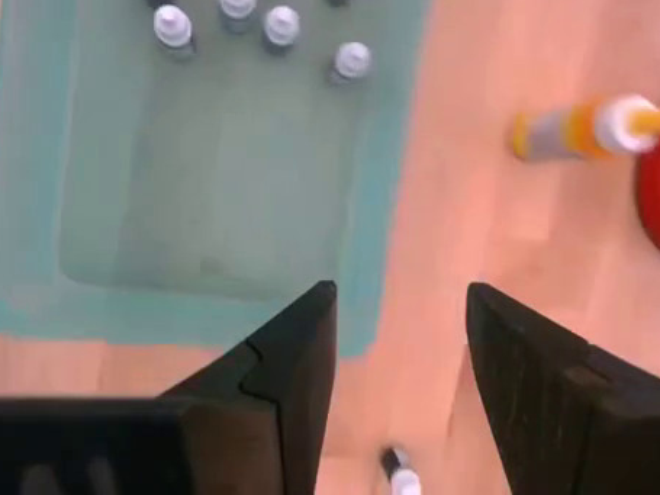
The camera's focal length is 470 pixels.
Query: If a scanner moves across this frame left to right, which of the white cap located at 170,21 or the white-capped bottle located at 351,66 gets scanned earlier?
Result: The white cap
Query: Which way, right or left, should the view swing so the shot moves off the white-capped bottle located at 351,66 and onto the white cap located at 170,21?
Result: Left
